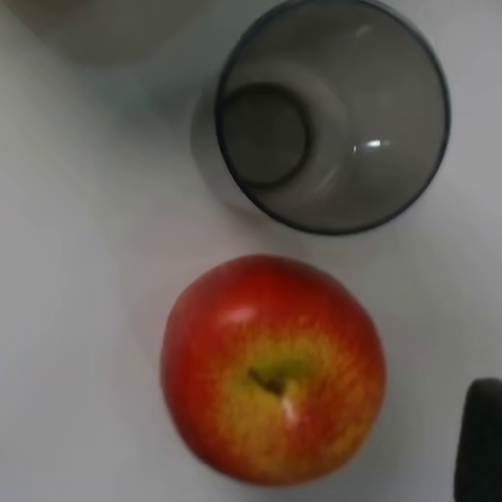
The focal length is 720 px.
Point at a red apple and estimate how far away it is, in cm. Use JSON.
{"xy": [274, 363], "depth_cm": 23.4}
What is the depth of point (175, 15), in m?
0.293
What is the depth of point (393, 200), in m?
0.214
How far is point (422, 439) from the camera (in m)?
0.311
